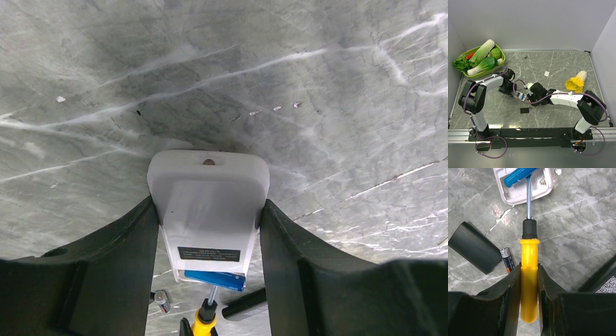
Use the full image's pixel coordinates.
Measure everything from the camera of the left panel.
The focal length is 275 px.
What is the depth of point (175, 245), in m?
0.157
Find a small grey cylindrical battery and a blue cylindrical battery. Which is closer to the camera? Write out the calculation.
Small grey cylindrical battery: at (162, 300), depth ≈ 24.7 cm
Blue cylindrical battery: at (217, 280), depth ≈ 18.8 cm
Depths: 18.8 < 24.7
Closer: blue cylindrical battery
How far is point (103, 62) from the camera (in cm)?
9.1
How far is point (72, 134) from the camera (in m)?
0.110
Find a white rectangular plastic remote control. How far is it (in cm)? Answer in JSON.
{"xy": [209, 203], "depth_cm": 12.6}
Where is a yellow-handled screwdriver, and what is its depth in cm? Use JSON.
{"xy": [204, 323], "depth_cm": 23.0}
